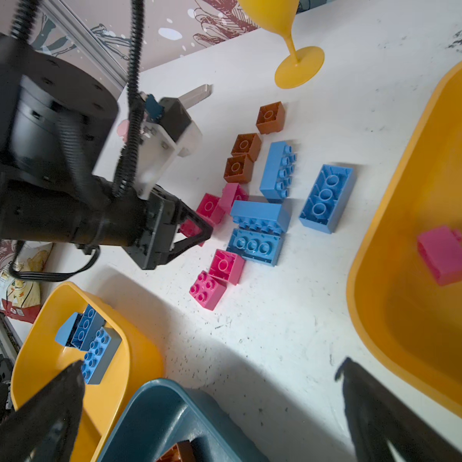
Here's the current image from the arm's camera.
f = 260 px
If the brown-orange studded plastic brick at (x=272, y=114) tows the pink brick at (x=449, y=260) behind it, which way is the pair heading in the image, right or left? -> Left.
If the only one of the pink brick at (x=449, y=260) and the brown-orange studded plastic brick at (x=272, y=114) left unmoved is the one nearest the lens, is the pink brick at (x=449, y=260) left unmoved? -> Yes.
Panning a tight window horizontally from the pink brick at (x=449, y=260) toward the blue brick at (x=323, y=207): is that a pan to the right or left? -> Left.
If this were one lens of a stereo pair, which would show the smaller disparity between left and right images: the brown-orange studded plastic brick at (x=272, y=114) or the pink brick at (x=449, y=260)? -> The brown-orange studded plastic brick.
If y coordinates were measured upward from the bottom edge of the photo, which of the brown-orange studded plastic brick at (x=272, y=114) or the blue brick at (x=323, y=207) would have the larger y? -> The brown-orange studded plastic brick.
Does the blue brick at (x=323, y=207) fall inside the right half of the frame? -> Yes.
